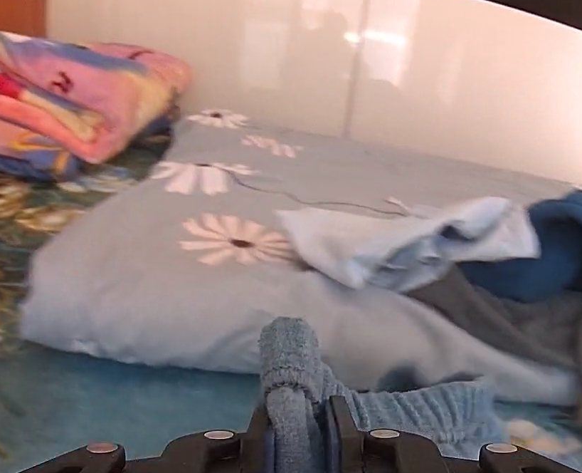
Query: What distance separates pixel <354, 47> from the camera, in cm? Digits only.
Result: 164.9
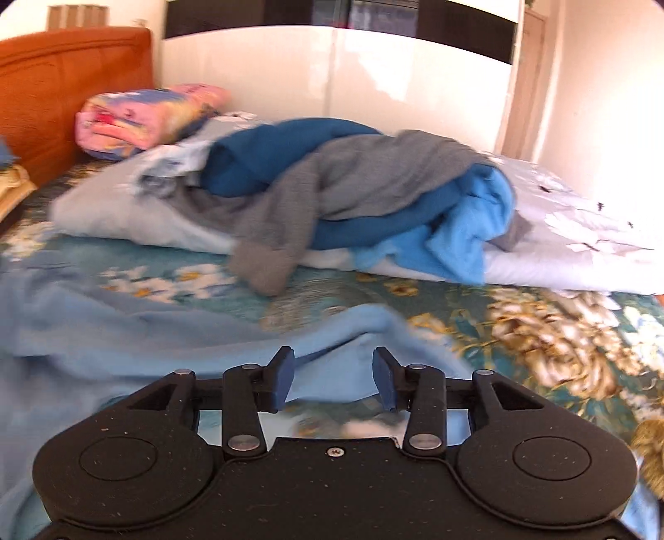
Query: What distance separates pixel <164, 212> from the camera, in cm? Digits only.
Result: 42.6
